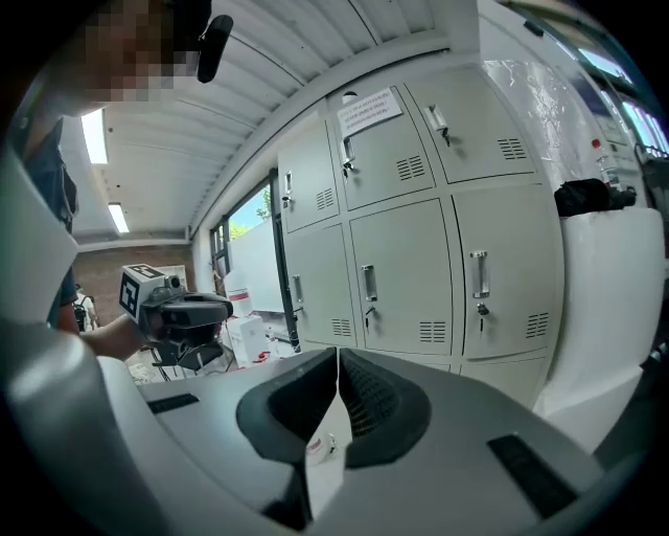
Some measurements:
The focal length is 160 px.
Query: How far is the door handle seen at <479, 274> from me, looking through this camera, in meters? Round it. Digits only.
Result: 0.31
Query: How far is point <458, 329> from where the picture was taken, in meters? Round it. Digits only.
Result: 0.35
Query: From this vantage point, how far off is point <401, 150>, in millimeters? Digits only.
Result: 384
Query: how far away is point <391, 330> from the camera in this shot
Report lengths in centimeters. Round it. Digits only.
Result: 46
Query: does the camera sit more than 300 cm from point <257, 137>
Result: Nope
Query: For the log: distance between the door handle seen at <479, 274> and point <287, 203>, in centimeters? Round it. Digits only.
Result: 72
